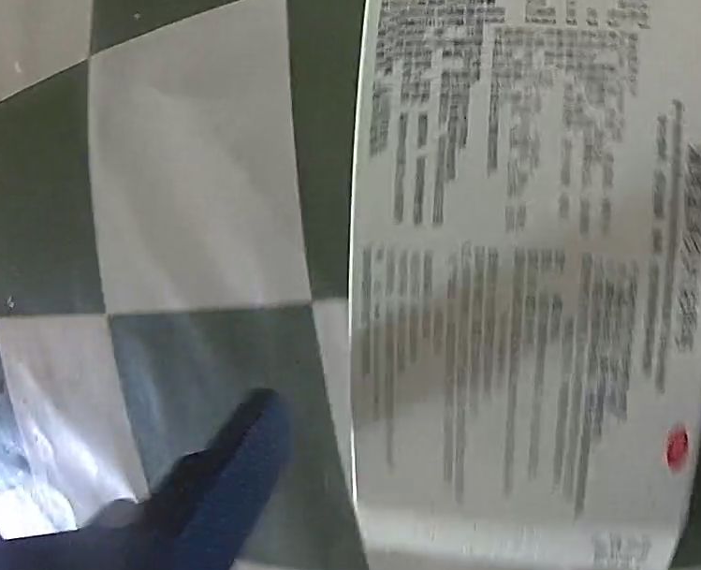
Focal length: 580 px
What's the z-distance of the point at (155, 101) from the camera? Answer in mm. Around 170 mm.
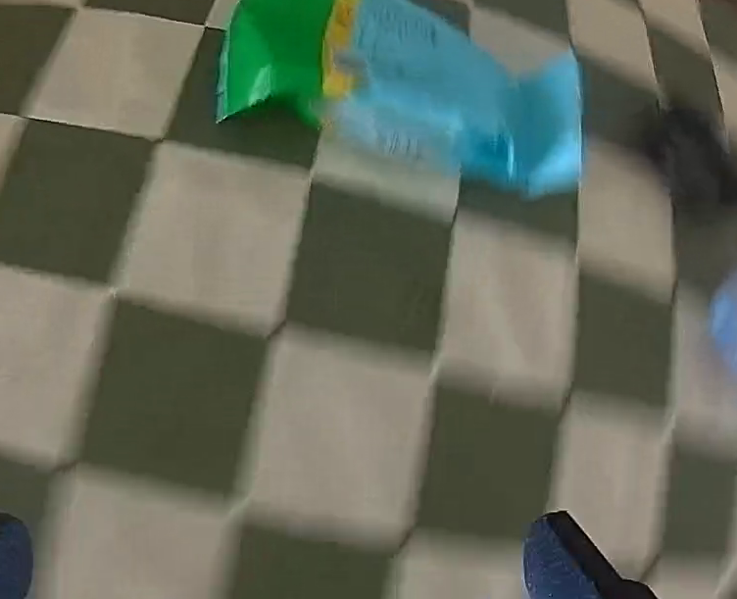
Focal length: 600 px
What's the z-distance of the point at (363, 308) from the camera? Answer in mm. Around 278 mm.
